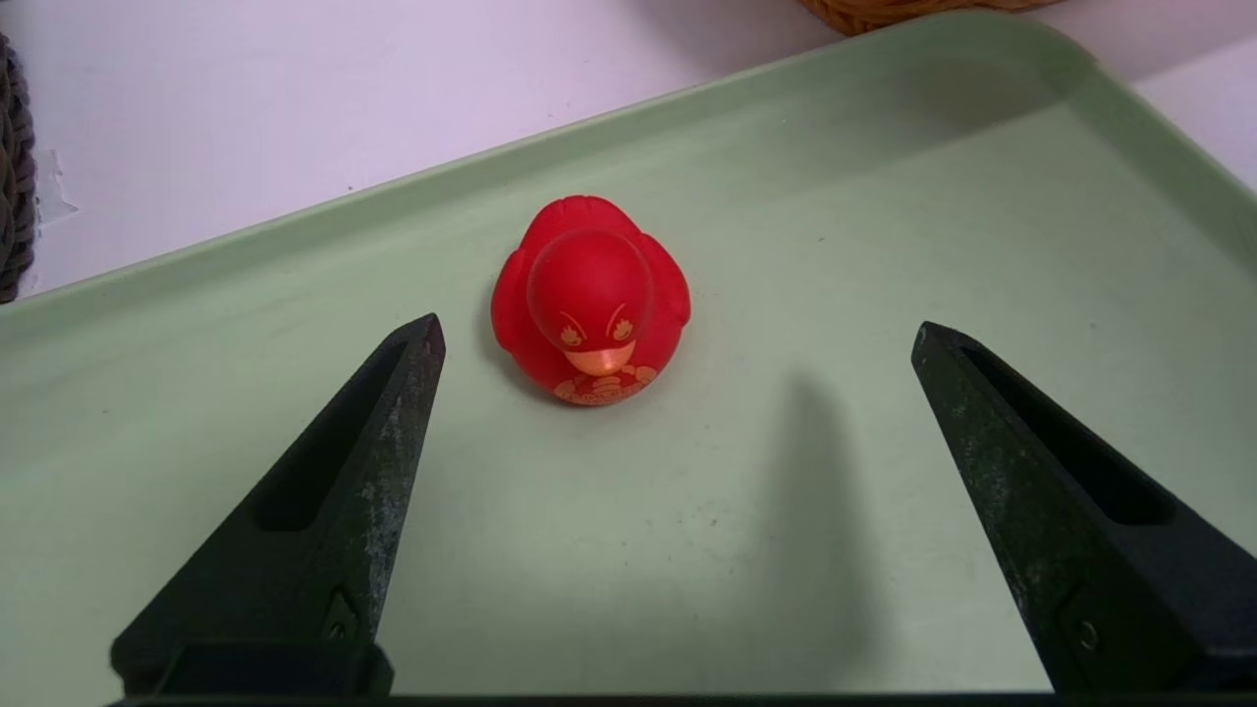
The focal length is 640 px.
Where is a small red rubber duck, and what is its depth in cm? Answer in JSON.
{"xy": [591, 293], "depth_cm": 12.7}
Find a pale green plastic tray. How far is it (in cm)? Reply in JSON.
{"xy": [709, 536], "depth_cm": 14.2}
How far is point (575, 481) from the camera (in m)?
0.148
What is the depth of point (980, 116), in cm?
20.3
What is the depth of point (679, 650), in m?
0.131
